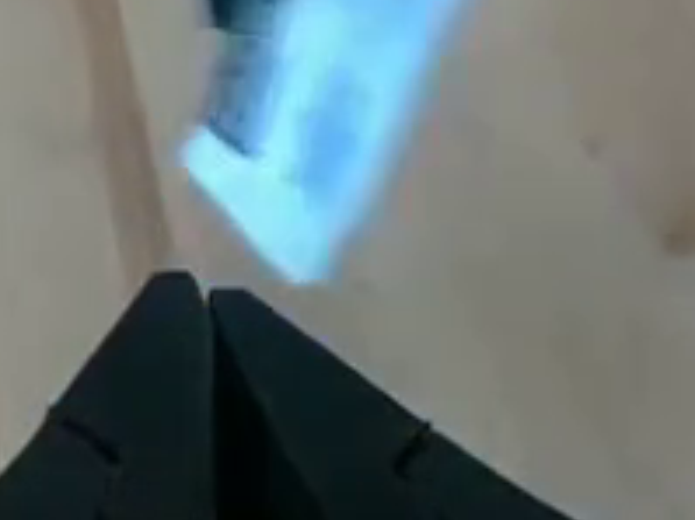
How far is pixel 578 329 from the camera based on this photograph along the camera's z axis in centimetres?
21.8

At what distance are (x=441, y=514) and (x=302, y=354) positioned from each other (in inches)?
1.01

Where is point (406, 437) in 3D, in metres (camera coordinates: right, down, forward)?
(0.003, 0.011, 0.078)

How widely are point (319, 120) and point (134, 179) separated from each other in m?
0.110

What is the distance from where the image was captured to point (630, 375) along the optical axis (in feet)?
0.694

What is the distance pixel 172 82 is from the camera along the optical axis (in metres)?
0.268

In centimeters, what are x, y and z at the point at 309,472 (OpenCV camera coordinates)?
(-0.3, 1.3, 7.3)

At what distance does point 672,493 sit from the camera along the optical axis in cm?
19.9

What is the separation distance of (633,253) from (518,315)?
25 millimetres

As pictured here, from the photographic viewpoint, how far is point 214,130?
0.555 feet

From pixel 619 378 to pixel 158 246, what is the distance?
0.305 ft

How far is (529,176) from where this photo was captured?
0.239 meters

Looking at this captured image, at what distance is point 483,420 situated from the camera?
0.210m

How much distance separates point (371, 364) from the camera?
0.716ft

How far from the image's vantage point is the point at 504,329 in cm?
22.0

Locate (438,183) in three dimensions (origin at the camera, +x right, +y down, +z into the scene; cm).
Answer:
(1.7, -1.6, 24.1)
